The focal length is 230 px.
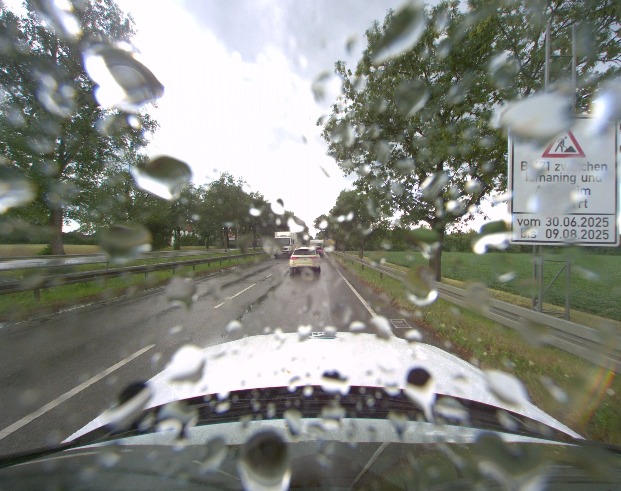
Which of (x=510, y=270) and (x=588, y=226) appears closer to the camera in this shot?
(x=588, y=226)

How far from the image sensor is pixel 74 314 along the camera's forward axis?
17.4 feet

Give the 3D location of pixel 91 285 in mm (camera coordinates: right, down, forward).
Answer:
(-7983, 1464, 8319)

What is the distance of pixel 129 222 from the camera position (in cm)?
3357

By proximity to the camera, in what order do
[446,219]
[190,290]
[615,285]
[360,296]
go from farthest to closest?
1. [615,285]
2. [446,219]
3. [190,290]
4. [360,296]

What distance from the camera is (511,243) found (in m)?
4.77

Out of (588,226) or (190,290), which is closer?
(588,226)

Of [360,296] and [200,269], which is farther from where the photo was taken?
[200,269]

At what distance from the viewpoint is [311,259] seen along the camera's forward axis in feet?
42.6

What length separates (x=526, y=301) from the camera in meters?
10.7

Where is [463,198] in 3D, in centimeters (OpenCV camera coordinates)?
(659, -201, 1028)

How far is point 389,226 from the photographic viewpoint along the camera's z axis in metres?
26.2

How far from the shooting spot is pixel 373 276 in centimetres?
1051

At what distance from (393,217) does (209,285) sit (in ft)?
82.9

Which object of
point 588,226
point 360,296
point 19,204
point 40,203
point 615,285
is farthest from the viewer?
point 40,203

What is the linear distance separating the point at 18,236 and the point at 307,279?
10517 cm

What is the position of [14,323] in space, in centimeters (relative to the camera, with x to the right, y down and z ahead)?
(-622, 162, 481)

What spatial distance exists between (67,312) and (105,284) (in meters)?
3.33

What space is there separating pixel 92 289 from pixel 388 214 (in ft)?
91.6

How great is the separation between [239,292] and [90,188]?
2750cm

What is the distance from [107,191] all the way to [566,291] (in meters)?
41.8

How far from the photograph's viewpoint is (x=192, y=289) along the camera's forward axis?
8.28 m

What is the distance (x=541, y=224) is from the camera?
4.53m
